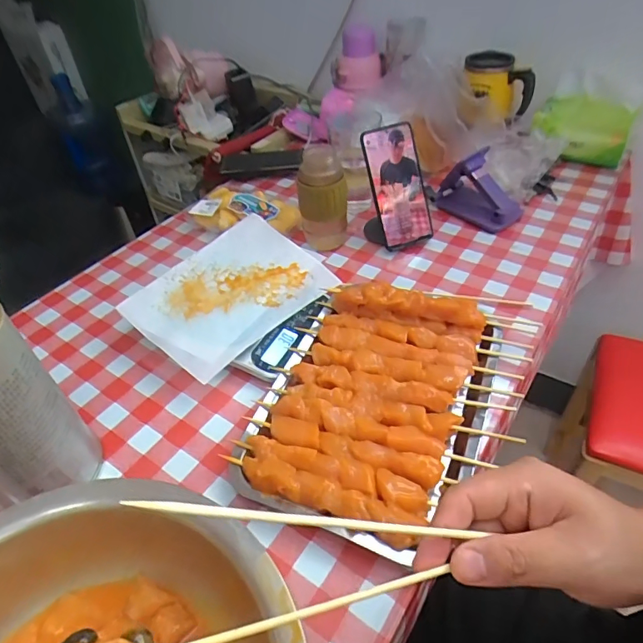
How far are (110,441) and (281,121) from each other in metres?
0.73

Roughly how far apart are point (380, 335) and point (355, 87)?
46.6cm

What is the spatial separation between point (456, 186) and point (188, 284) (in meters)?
0.41

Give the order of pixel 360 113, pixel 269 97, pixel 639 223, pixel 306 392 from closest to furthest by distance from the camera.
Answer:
pixel 306 392, pixel 360 113, pixel 639 223, pixel 269 97

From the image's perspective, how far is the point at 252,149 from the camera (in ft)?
2.96

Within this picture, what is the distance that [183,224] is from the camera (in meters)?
0.76

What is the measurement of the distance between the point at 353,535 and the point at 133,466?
0.738ft

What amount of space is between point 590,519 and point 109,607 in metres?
0.33

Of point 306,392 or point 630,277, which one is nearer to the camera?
point 306,392

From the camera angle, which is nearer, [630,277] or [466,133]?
[466,133]

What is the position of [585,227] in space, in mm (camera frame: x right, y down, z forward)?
(347, -123, 614)

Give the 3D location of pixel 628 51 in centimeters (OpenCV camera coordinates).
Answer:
(39.7, -35.0, 60.6)

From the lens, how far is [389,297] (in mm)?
528

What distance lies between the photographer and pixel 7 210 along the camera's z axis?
1.59 meters

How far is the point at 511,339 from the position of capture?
0.51 m

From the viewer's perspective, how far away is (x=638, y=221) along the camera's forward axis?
0.77 metres

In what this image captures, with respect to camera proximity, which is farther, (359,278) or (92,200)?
(92,200)

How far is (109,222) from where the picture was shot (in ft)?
5.02

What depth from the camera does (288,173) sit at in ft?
2.68

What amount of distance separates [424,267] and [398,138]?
170 mm

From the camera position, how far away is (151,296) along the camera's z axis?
0.58 m

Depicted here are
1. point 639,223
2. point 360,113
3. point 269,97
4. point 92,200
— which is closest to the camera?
point 360,113

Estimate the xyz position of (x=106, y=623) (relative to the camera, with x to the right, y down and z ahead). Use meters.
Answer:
(-0.152, 0.213, 0.330)
